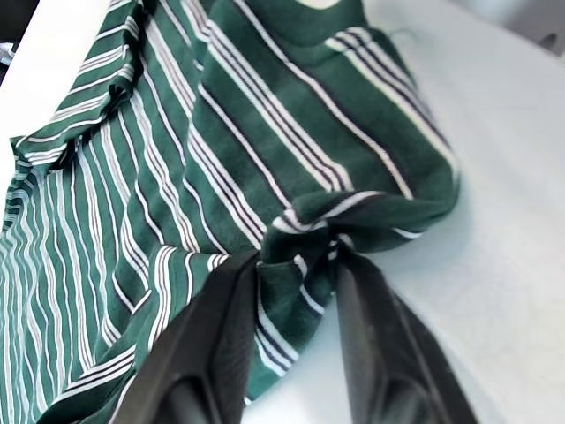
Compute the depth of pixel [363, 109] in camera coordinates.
Around 93 mm.

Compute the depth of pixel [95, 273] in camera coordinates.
Around 191 mm.

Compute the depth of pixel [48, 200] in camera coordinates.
Around 256 mm.

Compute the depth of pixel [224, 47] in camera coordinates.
Around 123 mm.

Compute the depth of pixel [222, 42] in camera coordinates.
Around 123 mm.

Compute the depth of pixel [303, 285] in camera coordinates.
Around 88 mm.

